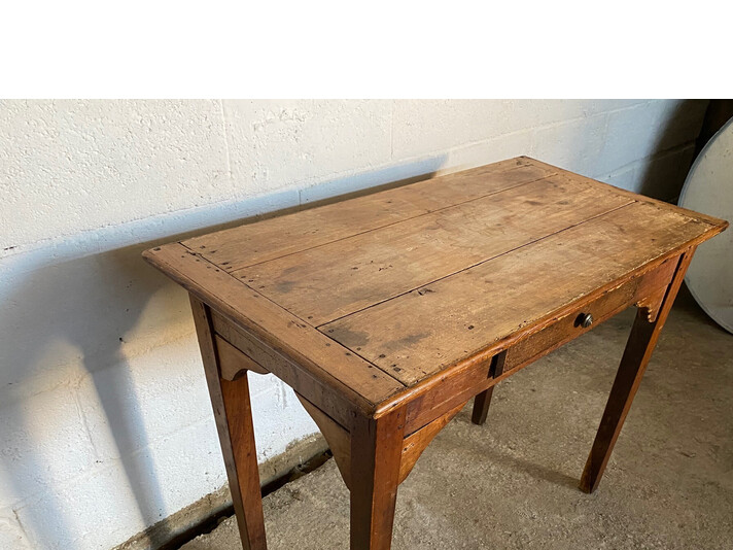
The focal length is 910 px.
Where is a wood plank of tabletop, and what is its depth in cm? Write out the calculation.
Location: (513, 290)
Edges: (358, 352), (720, 226)
Span in the image = sqrt((720 - 358)^2 + (352 - 226)^2) = 383 px
Physical span ≈ 77.5 cm
Depth = focal length * physical span / span in the image = 910 * 77.5 / 383 = 184.1 cm
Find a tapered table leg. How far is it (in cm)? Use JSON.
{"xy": [371, 539], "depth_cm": 181.8}
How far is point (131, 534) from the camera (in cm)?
244.9
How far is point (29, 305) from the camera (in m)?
1.934
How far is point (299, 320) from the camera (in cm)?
173.1
